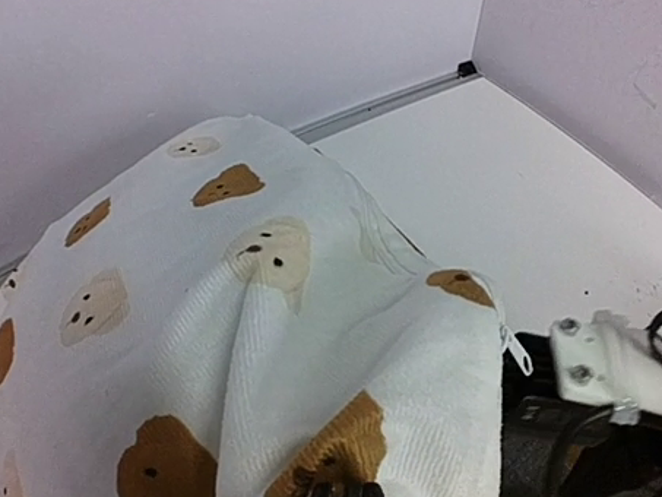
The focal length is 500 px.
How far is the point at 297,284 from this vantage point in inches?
7.30

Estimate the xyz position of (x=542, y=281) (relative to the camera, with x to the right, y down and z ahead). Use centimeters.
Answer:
(22.6, 3.5, 49.7)

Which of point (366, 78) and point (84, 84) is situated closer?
point (84, 84)

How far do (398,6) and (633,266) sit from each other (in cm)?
45.3

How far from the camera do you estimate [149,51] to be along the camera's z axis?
0.47 m

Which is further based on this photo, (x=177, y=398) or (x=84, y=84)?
(x=84, y=84)

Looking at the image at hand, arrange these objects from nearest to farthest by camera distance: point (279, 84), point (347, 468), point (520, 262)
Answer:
point (347, 468) < point (520, 262) < point (279, 84)

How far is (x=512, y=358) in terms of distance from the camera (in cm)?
15.9

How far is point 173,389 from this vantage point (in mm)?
169

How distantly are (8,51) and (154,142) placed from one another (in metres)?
0.21

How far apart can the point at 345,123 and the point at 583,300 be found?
39.2cm

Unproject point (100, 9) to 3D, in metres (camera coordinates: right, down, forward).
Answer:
(-0.222, -0.227, 0.402)

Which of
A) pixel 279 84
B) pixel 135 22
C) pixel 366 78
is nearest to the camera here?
pixel 135 22

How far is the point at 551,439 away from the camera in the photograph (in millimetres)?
156

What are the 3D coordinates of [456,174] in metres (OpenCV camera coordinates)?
(0.156, -0.092, 0.601)

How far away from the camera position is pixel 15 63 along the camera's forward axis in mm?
383

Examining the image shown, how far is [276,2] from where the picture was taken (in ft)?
1.69

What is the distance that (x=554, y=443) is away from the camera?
15.2 centimetres

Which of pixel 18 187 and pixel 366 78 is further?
pixel 366 78

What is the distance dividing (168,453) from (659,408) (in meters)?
0.17

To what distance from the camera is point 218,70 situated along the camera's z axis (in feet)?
1.75

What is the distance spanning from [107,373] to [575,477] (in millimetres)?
212
